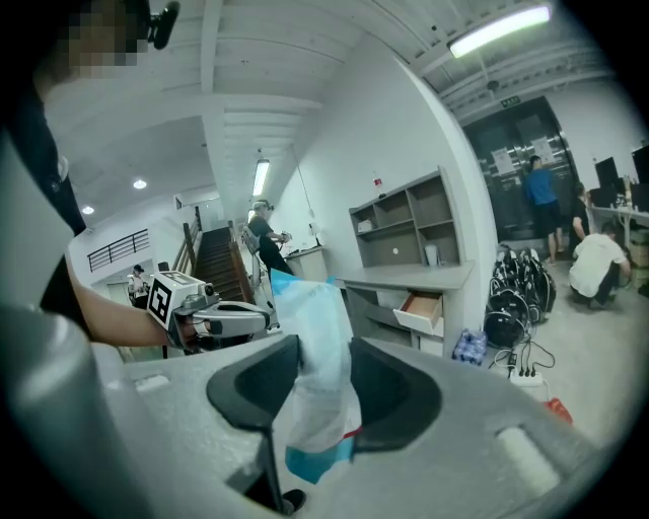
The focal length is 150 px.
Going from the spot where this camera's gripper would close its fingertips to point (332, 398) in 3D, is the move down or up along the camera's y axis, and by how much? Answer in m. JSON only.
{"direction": "down", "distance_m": 0.056}

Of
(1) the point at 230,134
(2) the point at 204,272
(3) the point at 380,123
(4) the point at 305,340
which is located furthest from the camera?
(2) the point at 204,272

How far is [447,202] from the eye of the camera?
31.34 inches

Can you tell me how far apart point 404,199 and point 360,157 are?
0.596 m

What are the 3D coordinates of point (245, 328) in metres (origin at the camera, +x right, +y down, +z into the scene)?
(-0.107, 0.093, 0.181)

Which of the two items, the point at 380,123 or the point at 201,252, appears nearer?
the point at 380,123

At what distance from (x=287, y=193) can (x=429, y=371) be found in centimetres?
329.4

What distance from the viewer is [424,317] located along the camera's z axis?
1.963ft

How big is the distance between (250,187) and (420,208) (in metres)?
3.496

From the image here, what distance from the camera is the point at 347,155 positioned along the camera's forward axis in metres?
1.378

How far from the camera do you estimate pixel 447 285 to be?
0.590m

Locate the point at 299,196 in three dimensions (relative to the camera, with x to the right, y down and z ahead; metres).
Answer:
(-0.446, -1.104, 2.496)

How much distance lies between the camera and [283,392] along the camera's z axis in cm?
7.4

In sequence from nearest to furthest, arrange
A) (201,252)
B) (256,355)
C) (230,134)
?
(256,355) → (230,134) → (201,252)

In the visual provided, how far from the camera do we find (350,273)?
1451 millimetres

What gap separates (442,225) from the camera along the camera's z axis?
2.876 ft

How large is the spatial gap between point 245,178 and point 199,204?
12.889ft

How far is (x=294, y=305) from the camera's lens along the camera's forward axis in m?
0.100

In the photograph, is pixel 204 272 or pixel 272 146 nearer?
pixel 272 146

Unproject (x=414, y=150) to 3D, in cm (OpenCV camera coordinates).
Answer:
(62.6, -77.5, 85.1)

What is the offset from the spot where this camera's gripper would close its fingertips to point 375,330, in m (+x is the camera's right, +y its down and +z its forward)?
(0.546, 0.711, 1.405)

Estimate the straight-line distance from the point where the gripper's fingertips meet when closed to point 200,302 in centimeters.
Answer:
21.1

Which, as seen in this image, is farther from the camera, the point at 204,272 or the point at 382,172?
the point at 204,272

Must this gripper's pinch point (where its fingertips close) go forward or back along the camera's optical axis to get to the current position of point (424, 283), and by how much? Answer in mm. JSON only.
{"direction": "forward", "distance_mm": 596}

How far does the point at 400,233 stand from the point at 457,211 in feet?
1.612

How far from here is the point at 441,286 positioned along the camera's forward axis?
1.983ft

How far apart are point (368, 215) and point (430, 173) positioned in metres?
0.671
